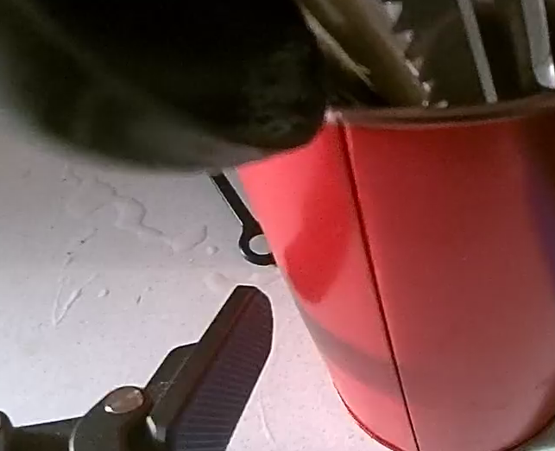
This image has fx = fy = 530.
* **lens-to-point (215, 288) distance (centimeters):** 26.7
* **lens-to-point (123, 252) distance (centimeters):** 29.8
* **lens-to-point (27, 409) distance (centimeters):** 24.4
